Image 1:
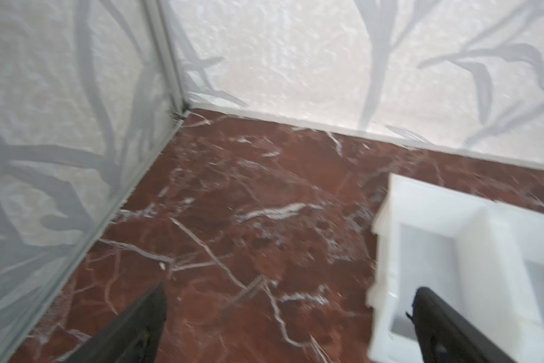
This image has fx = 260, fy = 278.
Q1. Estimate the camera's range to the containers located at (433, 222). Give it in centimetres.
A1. 34.7

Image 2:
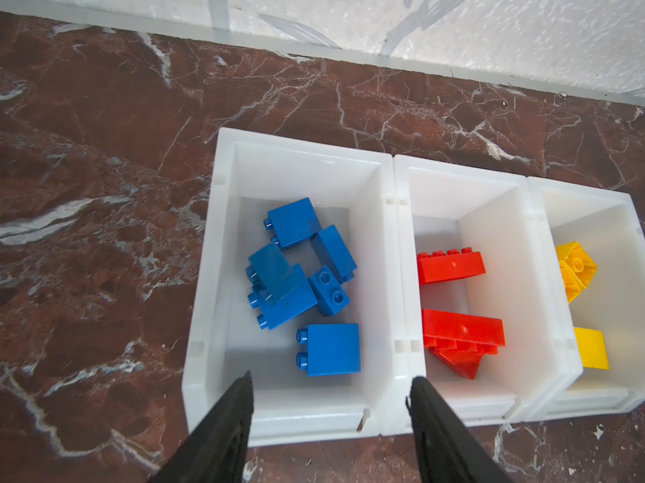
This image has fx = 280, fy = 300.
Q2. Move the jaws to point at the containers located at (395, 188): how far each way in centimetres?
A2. right 4.8, up 2.5

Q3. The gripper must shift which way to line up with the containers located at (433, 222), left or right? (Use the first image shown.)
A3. right

